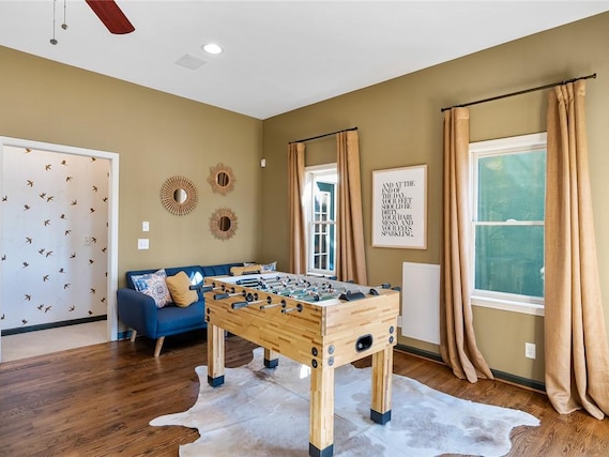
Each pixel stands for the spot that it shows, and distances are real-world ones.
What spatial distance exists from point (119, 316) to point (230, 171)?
2.37 metres

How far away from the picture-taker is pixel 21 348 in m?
3.85

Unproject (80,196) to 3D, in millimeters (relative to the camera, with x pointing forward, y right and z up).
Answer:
(4913, -3068, 441)

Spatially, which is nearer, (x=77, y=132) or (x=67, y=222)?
(x=77, y=132)

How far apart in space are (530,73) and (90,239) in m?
5.52

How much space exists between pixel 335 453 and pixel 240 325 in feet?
3.45

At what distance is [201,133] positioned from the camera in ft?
15.9

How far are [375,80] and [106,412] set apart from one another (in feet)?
13.0

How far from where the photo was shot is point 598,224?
262 cm

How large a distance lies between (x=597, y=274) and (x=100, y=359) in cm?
438

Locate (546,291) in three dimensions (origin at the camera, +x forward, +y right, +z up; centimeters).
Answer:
(274, 189, -49)

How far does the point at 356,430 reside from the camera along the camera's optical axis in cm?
231

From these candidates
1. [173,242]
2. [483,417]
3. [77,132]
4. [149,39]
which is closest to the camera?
[483,417]

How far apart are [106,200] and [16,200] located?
1010mm

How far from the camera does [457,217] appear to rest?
10.5 ft

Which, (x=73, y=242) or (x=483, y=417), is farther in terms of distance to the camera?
(x=73, y=242)

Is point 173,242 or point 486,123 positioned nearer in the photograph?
point 486,123

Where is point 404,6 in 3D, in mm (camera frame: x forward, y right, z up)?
(2613, 740, 1643)

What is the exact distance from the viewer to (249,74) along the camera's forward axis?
3.85 m

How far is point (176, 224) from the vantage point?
4599 millimetres

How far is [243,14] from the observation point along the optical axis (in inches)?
107

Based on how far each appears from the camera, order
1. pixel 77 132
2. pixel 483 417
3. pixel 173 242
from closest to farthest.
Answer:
pixel 483 417
pixel 77 132
pixel 173 242

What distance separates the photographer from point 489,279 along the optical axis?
3.30 meters
